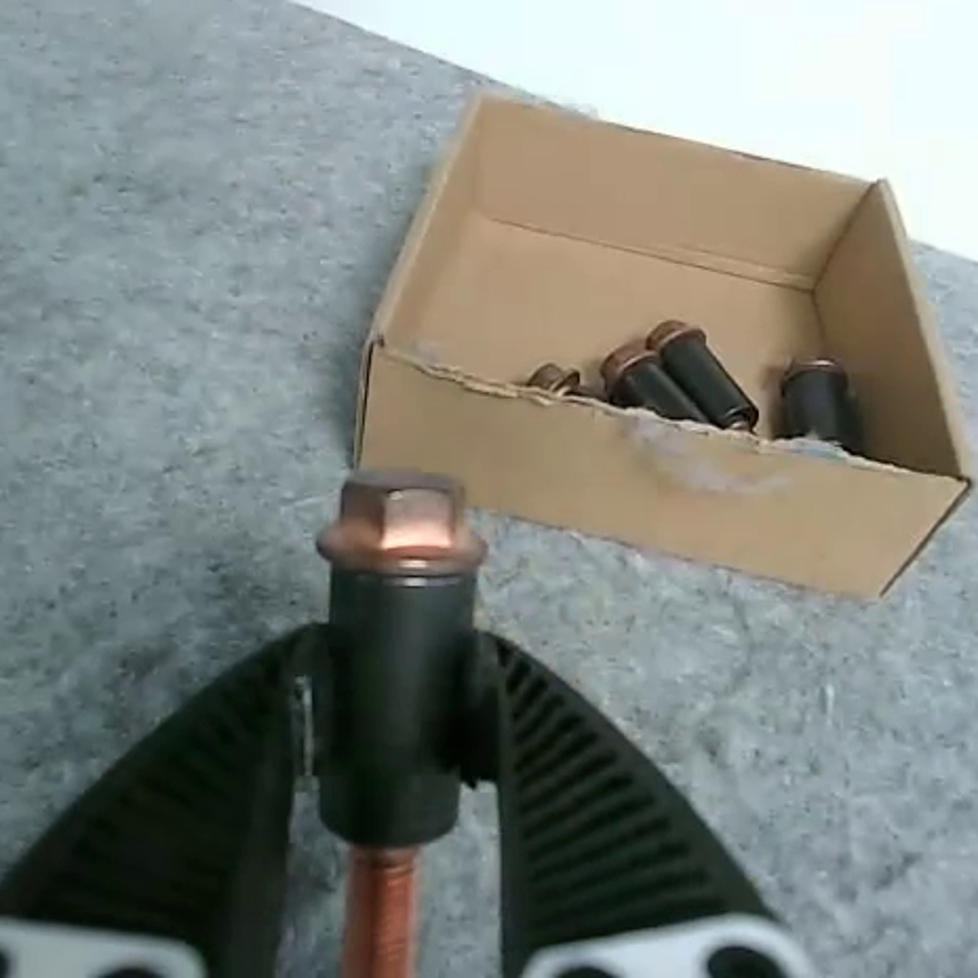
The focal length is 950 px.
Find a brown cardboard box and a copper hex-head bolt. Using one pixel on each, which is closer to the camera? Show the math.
Brown cardboard box: at (570, 230), depth ~ 36.6 cm
Copper hex-head bolt: at (401, 523), depth ~ 10.9 cm
Compare the depths: 10.9 < 36.6
Closer to the camera: copper hex-head bolt
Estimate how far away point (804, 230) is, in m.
0.349
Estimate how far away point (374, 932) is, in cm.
12.2
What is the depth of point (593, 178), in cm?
35.0
